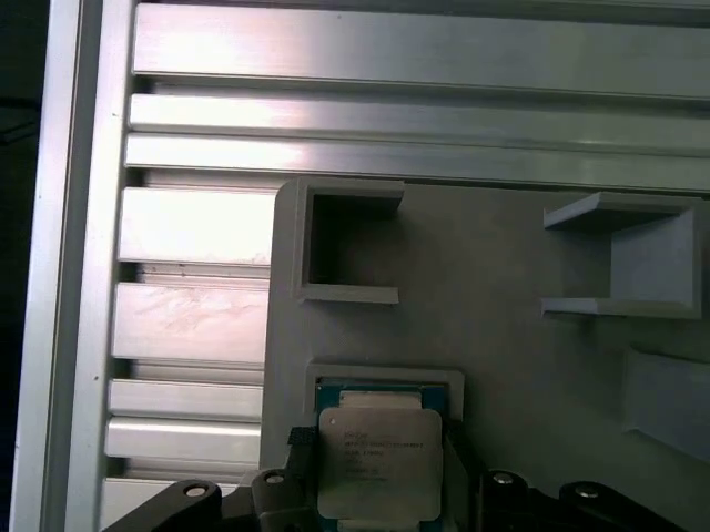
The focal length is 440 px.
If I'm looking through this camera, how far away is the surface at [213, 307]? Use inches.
7.1 in
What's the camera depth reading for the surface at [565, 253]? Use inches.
6.9 in
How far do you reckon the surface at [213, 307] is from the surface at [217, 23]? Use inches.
4.8 in
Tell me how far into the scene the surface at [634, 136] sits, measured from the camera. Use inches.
7.3 in
